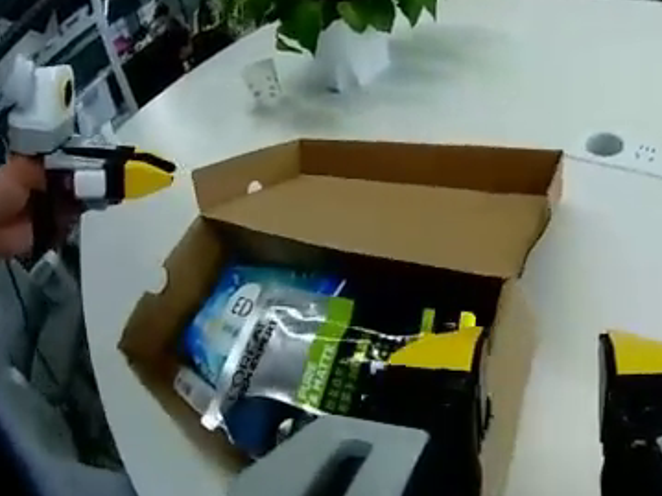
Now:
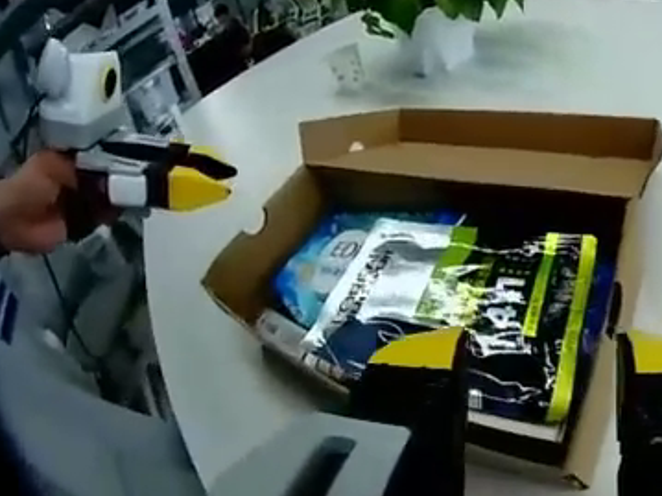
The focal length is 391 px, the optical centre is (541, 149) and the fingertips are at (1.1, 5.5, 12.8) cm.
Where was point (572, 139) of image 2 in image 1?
[470, 173]
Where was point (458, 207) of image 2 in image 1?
[339, 271]
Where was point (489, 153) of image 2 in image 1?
[384, 194]
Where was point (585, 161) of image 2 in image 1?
[481, 198]
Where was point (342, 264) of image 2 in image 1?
[239, 325]
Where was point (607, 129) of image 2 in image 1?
[507, 163]
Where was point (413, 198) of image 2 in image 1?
[303, 252]
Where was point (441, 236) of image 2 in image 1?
[320, 307]
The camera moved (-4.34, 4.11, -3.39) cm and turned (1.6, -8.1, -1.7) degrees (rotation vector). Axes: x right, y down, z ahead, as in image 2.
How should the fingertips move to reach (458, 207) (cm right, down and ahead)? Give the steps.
Match in image 1: (339, 271)
Lens distortion: too large to triangulate
Depth ≈ 27.0 cm
Right of the camera ≈ -5.9 cm
Down from the camera ≈ 4.1 cm
Offset = (right, down, depth) - fingertips = (-5.9, 4.1, 27.0) - (1.1, 5.5, 12.8) = (-7.0, -1.4, 14.2) cm
Between the fingers? no
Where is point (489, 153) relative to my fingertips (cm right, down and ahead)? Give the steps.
Match in image 1: (384, 194)
Lens distortion: too large to triangulate
Depth ≈ 37.5 cm
Right of the camera = (x - centre x) × depth / focal length = (489 - 541) × 37.5 / 391 = -5.0 cm
Down from the camera = (y - centre y) × depth / focal length = (153 - 149) × 37.5 / 391 = 0.4 cm
Offset = (right, down, depth) - fingertips = (-5.0, 0.4, 37.5) - (1.1, 5.5, 12.8) = (-6.1, -5.1, 24.7) cm
Between the fingers? no
